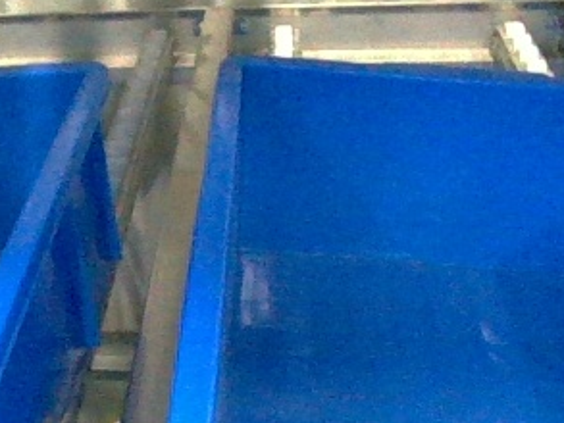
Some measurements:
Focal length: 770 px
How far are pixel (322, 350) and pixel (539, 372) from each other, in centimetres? I get 16.2 centimetres.
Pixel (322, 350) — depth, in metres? Roughly 0.586 metres from the viewpoint.
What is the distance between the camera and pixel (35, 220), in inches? Somewhere near 16.6 inches.
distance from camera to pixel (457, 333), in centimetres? Around 61.8 centimetres.
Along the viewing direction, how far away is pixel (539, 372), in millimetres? Around 589 millimetres.
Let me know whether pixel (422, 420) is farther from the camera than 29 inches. Nope.
